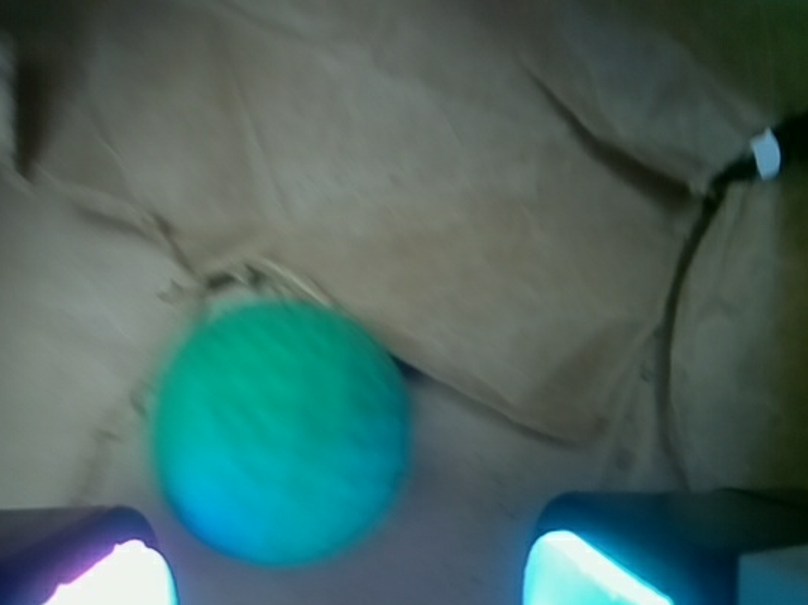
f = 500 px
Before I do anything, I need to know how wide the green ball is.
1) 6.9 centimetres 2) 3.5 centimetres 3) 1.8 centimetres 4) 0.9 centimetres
2
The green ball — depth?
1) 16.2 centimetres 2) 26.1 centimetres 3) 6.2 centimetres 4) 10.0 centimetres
3
